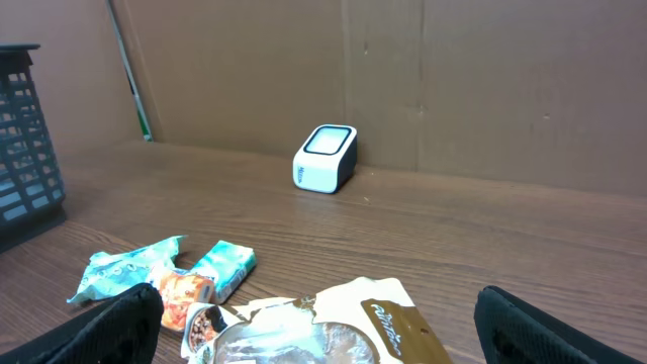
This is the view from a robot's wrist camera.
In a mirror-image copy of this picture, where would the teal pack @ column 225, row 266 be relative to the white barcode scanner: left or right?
right

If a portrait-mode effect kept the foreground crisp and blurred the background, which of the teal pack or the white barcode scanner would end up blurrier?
the white barcode scanner

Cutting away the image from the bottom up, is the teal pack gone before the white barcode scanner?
yes

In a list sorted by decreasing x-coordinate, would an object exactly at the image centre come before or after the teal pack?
before

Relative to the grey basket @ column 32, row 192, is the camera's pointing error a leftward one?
no

